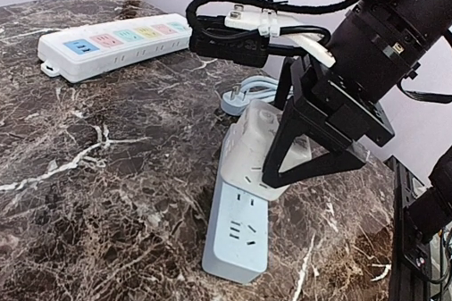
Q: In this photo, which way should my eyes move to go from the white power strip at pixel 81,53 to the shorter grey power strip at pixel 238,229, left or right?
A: Right.
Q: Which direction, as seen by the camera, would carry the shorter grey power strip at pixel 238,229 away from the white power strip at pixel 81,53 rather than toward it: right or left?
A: Right.
